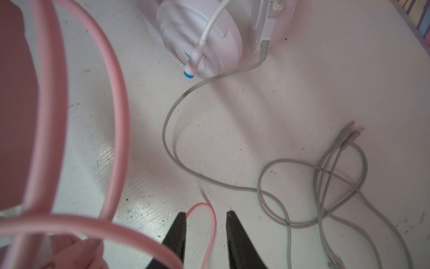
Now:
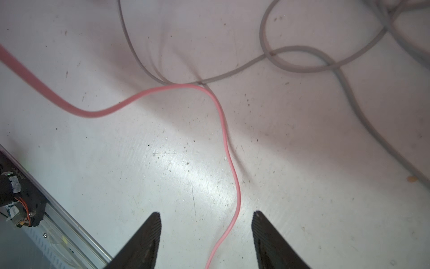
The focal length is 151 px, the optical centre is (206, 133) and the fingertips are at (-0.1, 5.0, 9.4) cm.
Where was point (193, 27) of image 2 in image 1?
[218, 133]
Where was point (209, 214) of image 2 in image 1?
out of view
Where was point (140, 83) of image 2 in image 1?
[149, 140]
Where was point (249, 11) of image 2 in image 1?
[260, 153]
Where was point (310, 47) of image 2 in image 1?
[282, 204]
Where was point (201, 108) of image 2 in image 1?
[193, 197]
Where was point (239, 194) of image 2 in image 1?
out of view
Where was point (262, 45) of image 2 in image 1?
[258, 182]
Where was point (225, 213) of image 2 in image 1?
out of view
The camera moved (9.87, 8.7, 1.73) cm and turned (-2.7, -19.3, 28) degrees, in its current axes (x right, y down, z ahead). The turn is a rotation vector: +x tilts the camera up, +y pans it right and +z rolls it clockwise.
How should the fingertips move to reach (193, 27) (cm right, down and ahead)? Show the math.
Match in image 1: (218, 133)
Lens distortion: small, but non-square pixels can throw off triangulation
Depth by eye ≈ 18.6 cm
Right of the camera ≈ -1.6 cm
Down from the camera ≈ -12.3 cm
From the fingertips = (right, down, depth) - fingertips = (-1.6, -12.3, 18.6) - (-0.1, 5.0, 9.4) = (-1.5, -17.3, 9.2) cm
Between the fingers? no
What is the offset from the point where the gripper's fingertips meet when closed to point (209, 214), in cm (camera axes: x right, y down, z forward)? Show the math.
Match in image 1: out of view, so can't triangulate
Depth by eye ≈ 19.8 cm
Right of the camera ≈ 0.4 cm
Down from the camera ≈ 10.0 cm
From the fingertips = (right, down, depth) - fingertips = (0.4, 10.0, 19.8) - (-0.1, 5.0, 9.4) = (0.5, 5.0, 10.4) cm
Between the fingers? no
